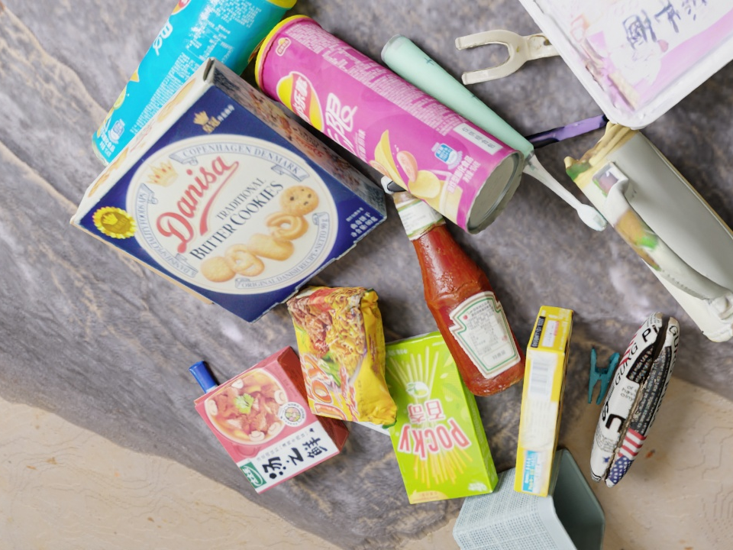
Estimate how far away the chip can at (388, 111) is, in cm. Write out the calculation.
Edges: (264, 39), (508, 201)
Actual size parallel to the image plane ≈ 22.0 cm
Size in pixels = √((508 - 264)² + (201 - 39)²) = 293 px
Focal length ≈ 700 px
Distance = focal length × actual size / size in pixels = 700 × 22.0 / 293 = 52.6 cm
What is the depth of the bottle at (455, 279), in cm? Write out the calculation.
Edges: (399, 189), (497, 393)
Actual size parallel to the image plane ≈ 19.4 cm
Size in pixels = √((497 - 399)² + (393 - 189)²) = 226 px
Distance = focal length × actual size / size in pixels = 700 × 19.4 / 226 = 60.1 cm
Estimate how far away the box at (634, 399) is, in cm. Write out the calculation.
Edges: (667, 317), (599, 481)
Actual size parallel to the image plane ≈ 15.1 cm
Size in pixels = √((667 - 599)² + (481 - 317)²) = 178 px
Distance = focal length × actual size / size in pixels = 700 × 15.1 / 178 = 59.4 cm
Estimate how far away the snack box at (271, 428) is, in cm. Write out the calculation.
Edges: (241, 372), (308, 469)
Actual size parallel to the image plane ≈ 11.8 cm
Size in pixels = √((308 - 241)² + (469 - 372)²) = 118 px
Distance = focal length × actual size / size in pixels = 700 × 11.8 / 118 = 70.0 cm
